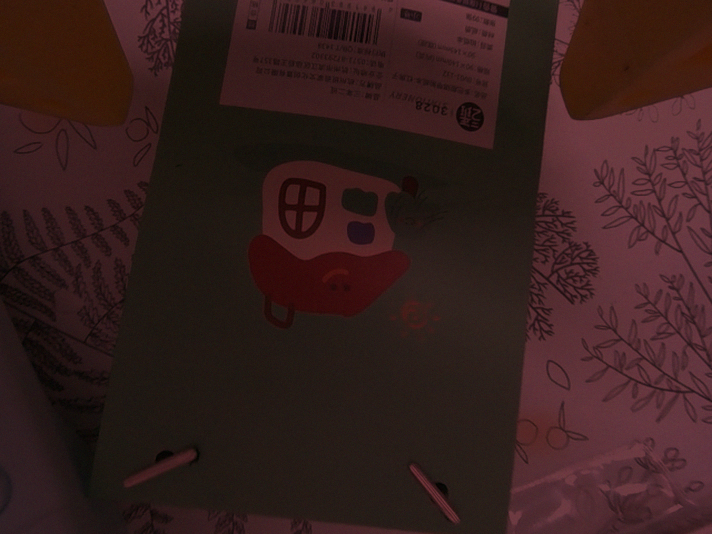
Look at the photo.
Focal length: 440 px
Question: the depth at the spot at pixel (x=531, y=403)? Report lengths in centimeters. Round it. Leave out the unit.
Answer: 12

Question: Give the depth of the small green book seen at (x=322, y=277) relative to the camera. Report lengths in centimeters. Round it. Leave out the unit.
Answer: 10

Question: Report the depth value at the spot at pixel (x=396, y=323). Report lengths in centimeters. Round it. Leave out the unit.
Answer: 10

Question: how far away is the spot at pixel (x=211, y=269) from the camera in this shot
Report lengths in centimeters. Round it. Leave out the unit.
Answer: 9

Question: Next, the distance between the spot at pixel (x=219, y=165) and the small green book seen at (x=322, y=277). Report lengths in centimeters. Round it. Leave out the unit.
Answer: 3

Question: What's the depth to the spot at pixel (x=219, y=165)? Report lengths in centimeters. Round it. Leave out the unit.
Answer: 10

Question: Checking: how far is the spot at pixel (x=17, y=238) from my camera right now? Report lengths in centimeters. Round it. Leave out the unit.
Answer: 11

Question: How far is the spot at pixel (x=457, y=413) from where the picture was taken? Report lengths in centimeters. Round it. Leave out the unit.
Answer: 10

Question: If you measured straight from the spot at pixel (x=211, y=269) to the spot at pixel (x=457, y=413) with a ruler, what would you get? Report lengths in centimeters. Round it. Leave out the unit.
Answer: 6

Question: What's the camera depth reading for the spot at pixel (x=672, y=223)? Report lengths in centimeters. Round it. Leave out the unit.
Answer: 12

